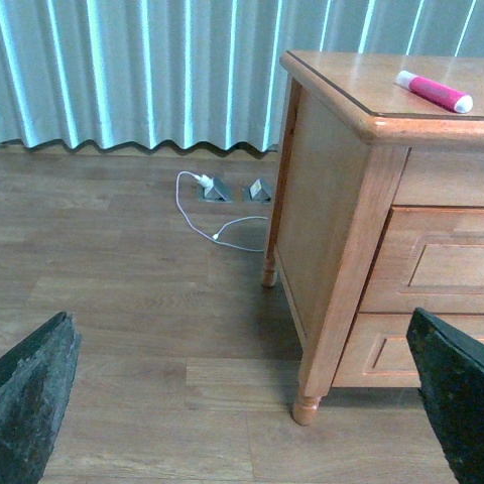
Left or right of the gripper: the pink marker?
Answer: right
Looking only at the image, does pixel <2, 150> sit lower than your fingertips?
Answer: no
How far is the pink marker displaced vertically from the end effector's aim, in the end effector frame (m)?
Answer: up: 0.002
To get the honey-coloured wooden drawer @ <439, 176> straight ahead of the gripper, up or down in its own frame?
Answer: down
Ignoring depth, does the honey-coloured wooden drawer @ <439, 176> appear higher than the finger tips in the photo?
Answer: yes
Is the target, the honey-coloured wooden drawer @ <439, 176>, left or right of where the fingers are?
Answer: right
